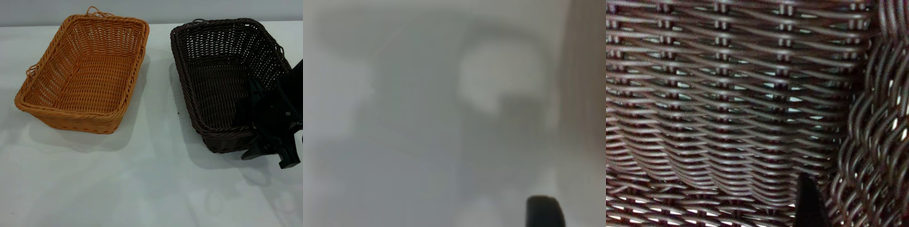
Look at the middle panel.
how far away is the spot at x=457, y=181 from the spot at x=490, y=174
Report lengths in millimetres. 22mm
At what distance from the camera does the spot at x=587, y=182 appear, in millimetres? 332mm
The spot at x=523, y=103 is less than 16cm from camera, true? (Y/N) N
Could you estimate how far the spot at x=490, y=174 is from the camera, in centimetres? 32.8cm
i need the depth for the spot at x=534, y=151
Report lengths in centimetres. 32.9cm
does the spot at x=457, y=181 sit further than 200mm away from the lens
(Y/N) Y
